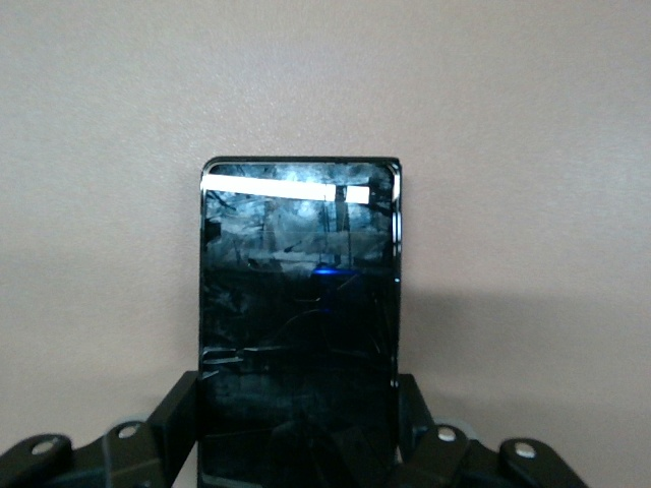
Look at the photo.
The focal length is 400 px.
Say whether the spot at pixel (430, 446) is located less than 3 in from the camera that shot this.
nope
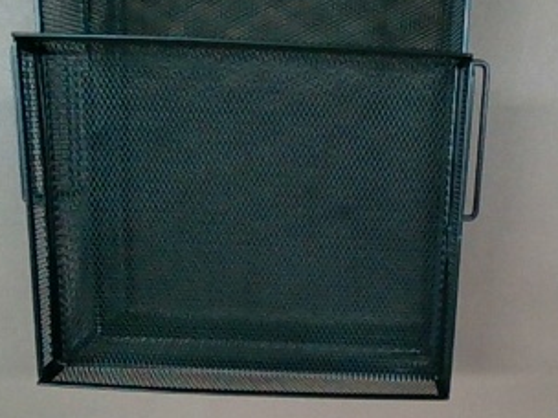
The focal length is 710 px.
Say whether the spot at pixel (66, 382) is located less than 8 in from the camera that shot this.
nope
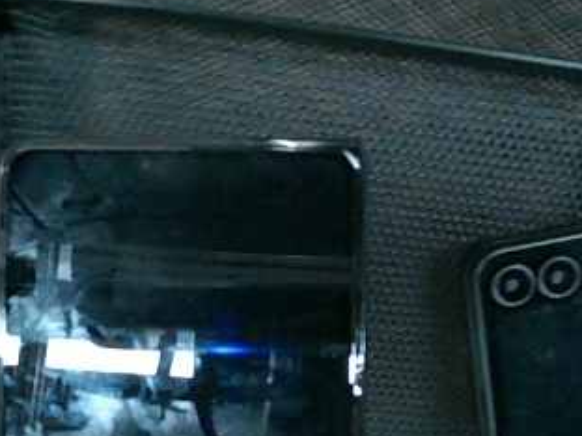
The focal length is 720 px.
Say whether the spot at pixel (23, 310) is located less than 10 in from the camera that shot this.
yep
